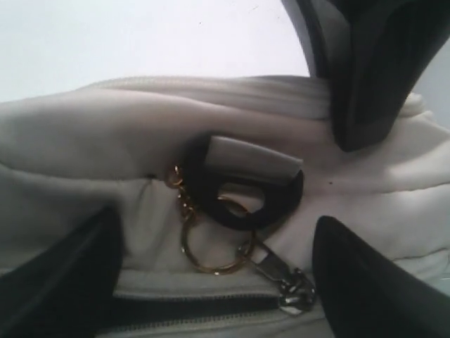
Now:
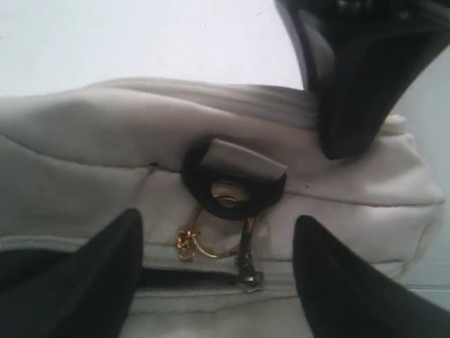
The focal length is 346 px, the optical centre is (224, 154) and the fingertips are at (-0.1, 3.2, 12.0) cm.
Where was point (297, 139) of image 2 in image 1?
[309, 132]
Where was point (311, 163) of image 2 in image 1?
[329, 156]
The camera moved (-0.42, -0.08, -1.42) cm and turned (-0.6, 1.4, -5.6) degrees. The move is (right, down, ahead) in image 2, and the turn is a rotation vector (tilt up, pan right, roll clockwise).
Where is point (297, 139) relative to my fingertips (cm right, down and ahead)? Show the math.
Match in image 1: (309, 132)
Lens distortion: small
Without the rotation = (309, 132) rotated by (0.6, -1.4, 5.6) degrees = (302, 136)
Parallax in x = 302 - 297 = 5 px, too small to triangulate
Estimated depth ≈ 14.7 cm
Right of the camera = (x - centre x) × depth / focal length = (297 - 224) × 14.7 / 346 = 3.1 cm
Down from the camera = (y - centre y) × depth / focal length = (139 - 154) × 14.7 / 346 = -0.6 cm
Offset = (right, down, depth) - fingertips = (3.1, -0.6, 14.7) - (-0.1, 3.2, 12.0) = (3.2, -3.8, 2.7) cm
Between the fingers? no
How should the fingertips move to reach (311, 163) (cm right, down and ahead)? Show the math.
Match in image 1: (329, 156)
Lens distortion: small
Without the rotation = (329, 156) rotated by (0.6, -1.4, 5.6) degrees = (319, 162)
Parallax in x = 319 - 311 = 8 px, too small to triangulate
Estimated depth ≈ 15.6 cm
Right of the camera = (x - centre x) × depth / focal length = (311 - 224) × 15.6 / 346 = 3.9 cm
Down from the camera = (y - centre y) × depth / focal length = (163 - 154) × 15.6 / 346 = 0.4 cm
Offset = (right, down, depth) - fingertips = (3.9, 0.4, 15.6) - (-0.1, 3.2, 12.0) = (4.0, -2.8, 3.6) cm
Between the fingers? no
